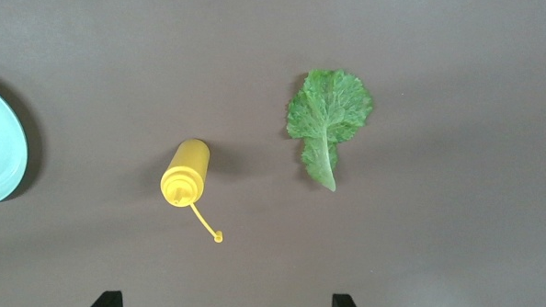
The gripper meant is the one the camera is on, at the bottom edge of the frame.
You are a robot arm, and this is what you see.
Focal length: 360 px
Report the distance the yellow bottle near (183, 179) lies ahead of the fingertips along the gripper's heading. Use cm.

22.5cm

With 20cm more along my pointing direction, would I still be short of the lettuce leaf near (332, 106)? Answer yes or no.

Yes

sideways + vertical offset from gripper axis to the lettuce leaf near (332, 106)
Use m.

Right: 0.123m; up: 0.113m

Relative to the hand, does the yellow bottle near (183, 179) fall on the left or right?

Left

